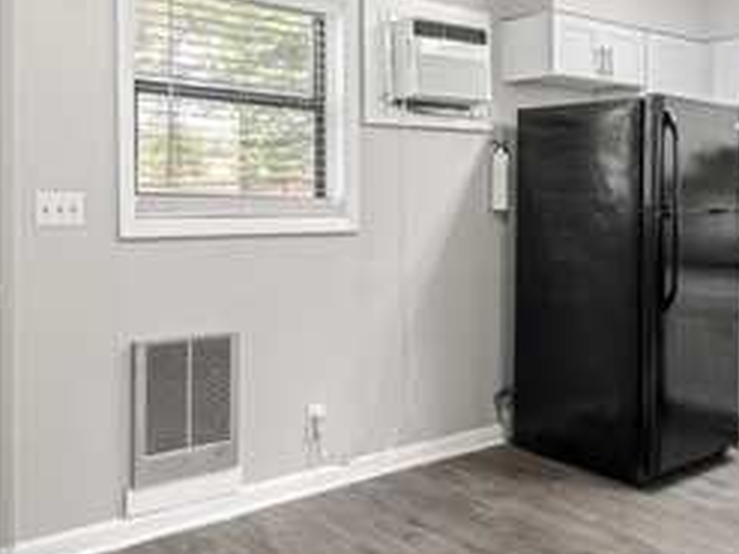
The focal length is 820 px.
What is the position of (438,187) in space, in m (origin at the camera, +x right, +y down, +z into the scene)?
(0.34, -0.46, 4.04)

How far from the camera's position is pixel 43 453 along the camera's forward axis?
2.92 m

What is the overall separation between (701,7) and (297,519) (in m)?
3.79

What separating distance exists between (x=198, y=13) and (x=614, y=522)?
2622mm

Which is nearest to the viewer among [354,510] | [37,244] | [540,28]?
[37,244]

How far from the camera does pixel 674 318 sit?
373 centimetres

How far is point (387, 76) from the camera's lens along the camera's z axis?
377 cm

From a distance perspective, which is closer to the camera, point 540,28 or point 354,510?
point 354,510

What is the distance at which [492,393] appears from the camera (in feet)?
14.4

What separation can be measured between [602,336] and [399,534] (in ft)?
4.41

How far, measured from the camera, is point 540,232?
412cm

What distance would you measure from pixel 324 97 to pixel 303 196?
454mm

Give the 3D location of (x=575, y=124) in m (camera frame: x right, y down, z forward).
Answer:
(0.99, -0.74, 3.90)

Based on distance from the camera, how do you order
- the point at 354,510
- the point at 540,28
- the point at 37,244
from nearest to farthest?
the point at 37,244, the point at 354,510, the point at 540,28

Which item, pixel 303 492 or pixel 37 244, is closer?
pixel 37 244

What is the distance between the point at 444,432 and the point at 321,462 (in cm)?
76

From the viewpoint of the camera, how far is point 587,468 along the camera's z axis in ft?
13.0

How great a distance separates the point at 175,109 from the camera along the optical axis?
10.6ft

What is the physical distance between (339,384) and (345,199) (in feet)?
2.74

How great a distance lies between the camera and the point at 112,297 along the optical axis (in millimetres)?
3037

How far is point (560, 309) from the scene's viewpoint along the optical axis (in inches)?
159

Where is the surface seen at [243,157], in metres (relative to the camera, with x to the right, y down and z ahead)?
(-0.53, -0.51, 3.43)
